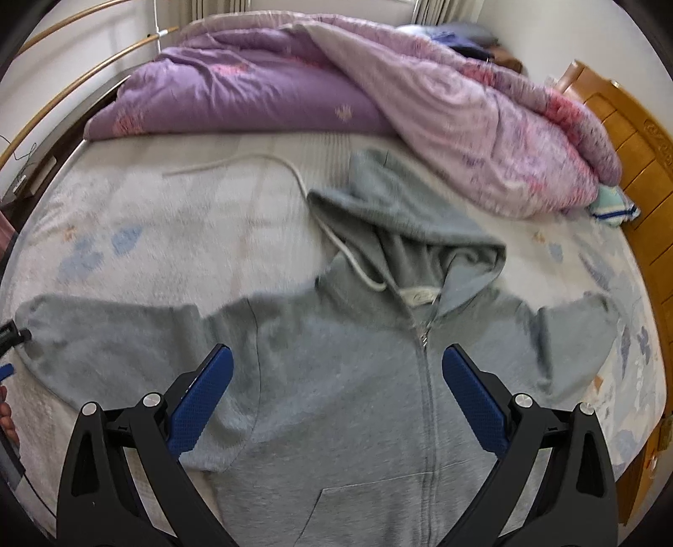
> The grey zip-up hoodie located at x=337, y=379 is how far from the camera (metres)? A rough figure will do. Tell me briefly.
Maybe 0.25m.
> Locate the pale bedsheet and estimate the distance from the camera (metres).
x=147, y=236, 0.30m
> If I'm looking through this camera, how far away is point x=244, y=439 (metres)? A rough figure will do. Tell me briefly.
0.21m from the camera.
